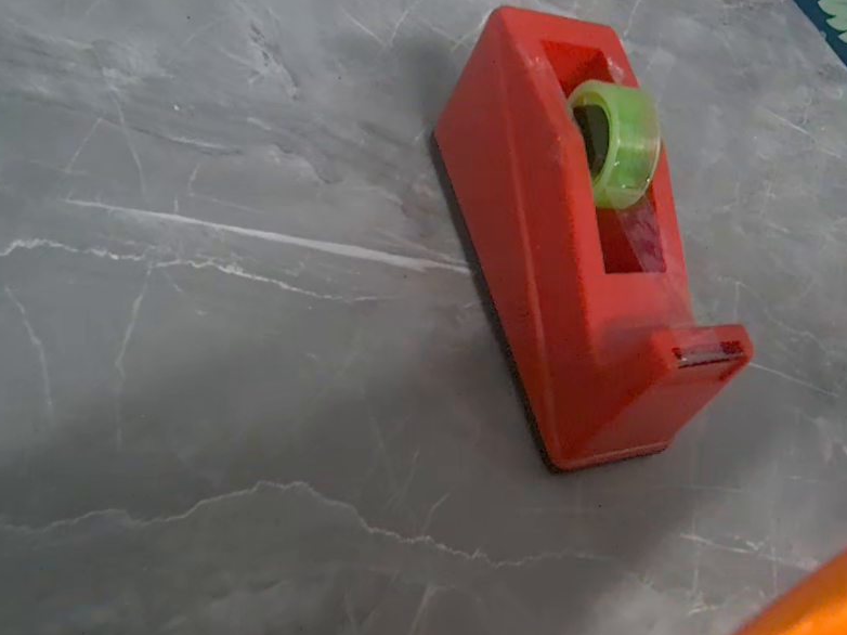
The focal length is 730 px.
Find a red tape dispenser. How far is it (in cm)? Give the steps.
Position in the image: (552, 150)
Opposite edges: (480, 265), (671, 196)
Apparent span = sqrt((671 - 480)**2 + (265 - 196)**2) = 203 px
True span ~ 7.6 cm
Depth = focal length * true span / apparent span = 730 * 7.6 / 203 = 27.3 cm
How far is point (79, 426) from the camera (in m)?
0.21
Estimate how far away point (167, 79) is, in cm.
27.2
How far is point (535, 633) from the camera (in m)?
0.24
